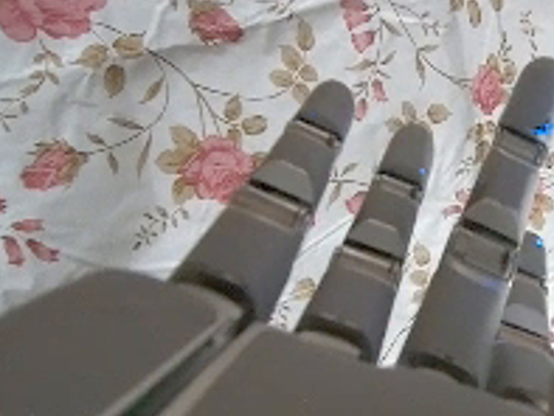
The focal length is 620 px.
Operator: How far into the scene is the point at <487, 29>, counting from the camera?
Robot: Approx. 634 mm.
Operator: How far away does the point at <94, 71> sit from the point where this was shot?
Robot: Approx. 585 mm.
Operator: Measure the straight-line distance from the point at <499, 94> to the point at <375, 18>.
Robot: Approx. 152 mm.
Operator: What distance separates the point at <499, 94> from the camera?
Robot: Approx. 644 mm.
